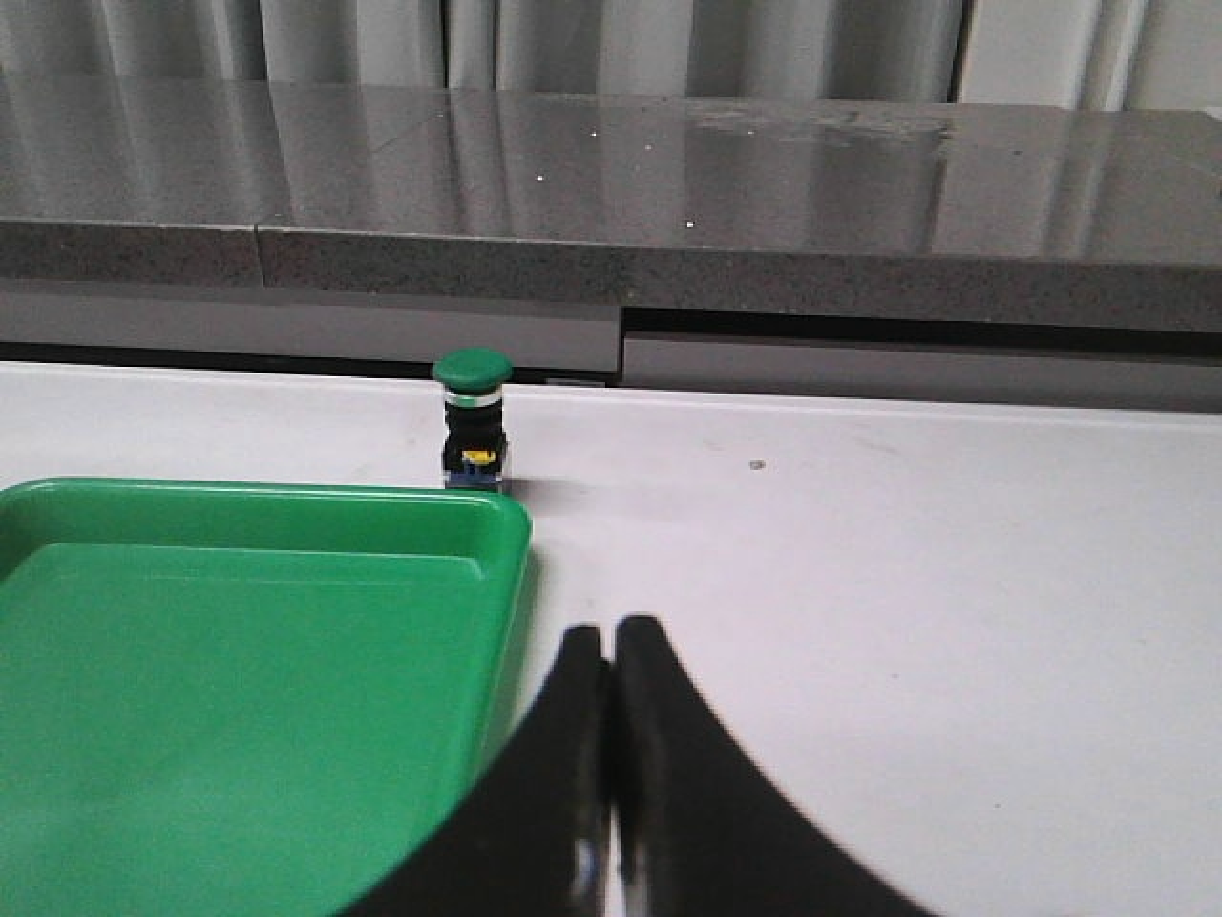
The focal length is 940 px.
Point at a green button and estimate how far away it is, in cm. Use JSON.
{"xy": [472, 371], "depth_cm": 44.5}
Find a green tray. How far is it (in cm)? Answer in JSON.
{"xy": [252, 673], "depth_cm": 37.3}
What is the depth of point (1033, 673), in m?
0.38
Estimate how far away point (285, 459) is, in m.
0.52
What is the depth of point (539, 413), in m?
0.58
